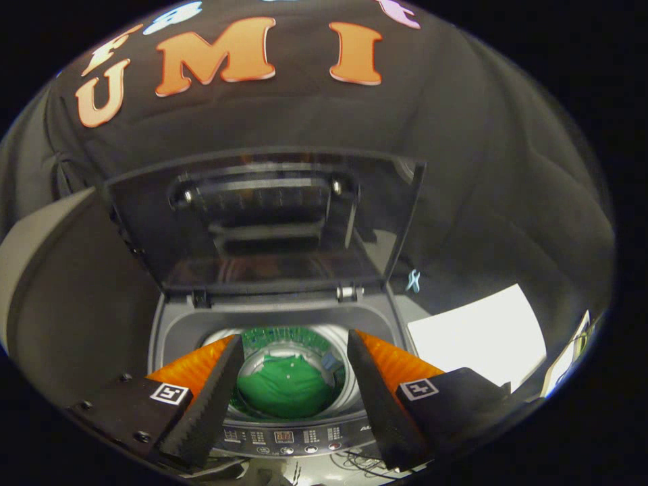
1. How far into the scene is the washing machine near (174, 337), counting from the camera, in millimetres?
240
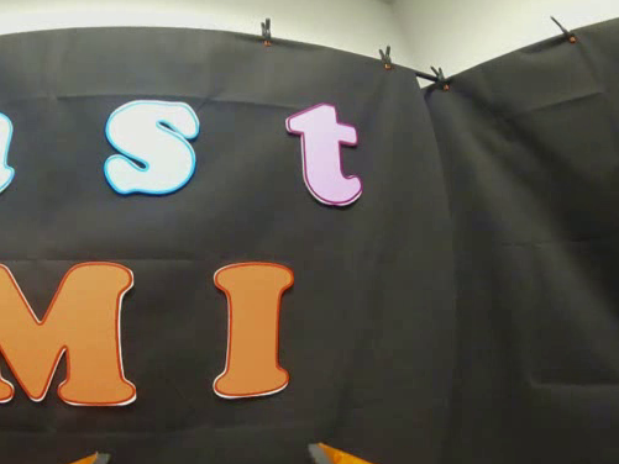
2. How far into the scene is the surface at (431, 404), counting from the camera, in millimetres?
923
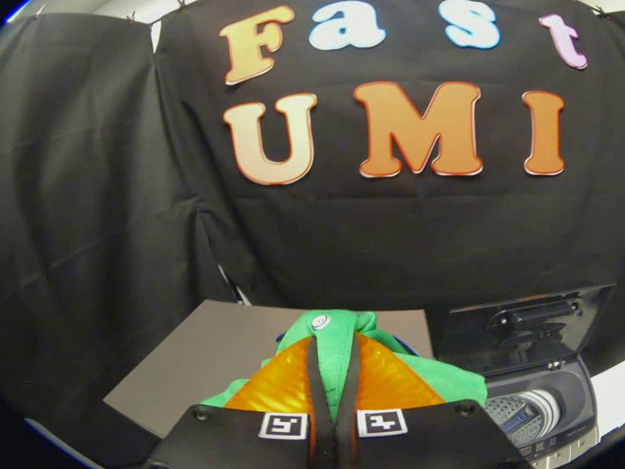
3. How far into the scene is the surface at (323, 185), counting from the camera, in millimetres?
904
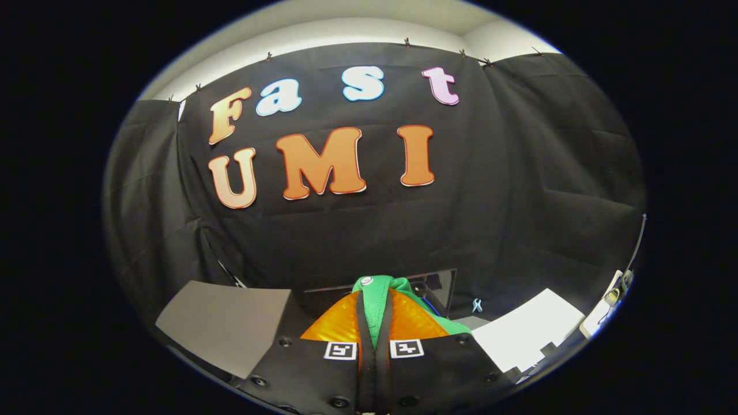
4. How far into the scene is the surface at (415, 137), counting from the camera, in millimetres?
782
